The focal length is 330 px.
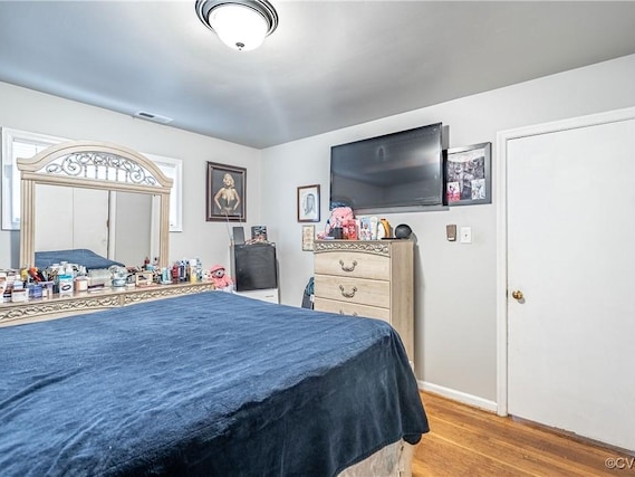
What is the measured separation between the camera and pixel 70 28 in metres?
1.77

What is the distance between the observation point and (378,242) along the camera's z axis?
106 inches

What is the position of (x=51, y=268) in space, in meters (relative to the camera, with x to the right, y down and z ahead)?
(-2.00, 0.23, 2.47)

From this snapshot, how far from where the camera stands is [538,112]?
92.5 inches

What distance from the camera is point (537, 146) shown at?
7.65 ft

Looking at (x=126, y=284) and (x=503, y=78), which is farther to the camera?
(x=126, y=284)

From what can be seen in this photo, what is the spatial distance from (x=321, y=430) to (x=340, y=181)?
8.52ft

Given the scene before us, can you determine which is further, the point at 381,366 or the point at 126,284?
the point at 126,284

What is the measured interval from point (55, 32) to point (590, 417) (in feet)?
13.0

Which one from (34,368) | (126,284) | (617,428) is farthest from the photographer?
(126,284)

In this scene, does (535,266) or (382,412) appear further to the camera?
(535,266)

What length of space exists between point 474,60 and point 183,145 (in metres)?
2.83

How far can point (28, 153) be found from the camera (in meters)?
2.55

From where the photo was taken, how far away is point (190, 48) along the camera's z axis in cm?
195

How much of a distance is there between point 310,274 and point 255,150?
5.79 ft

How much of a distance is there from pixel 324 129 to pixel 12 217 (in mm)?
2735

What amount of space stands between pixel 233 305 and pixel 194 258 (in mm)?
1785

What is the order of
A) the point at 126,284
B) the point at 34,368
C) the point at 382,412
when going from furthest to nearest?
the point at 126,284 → the point at 382,412 → the point at 34,368

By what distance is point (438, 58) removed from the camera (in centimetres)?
207

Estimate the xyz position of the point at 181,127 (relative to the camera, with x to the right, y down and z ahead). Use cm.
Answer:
(-142, -115, 343)

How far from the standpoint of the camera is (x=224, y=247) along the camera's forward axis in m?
3.88

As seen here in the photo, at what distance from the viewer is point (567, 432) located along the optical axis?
223 centimetres

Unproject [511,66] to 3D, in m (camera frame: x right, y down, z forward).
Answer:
(1.28, -1.13, 2.17)
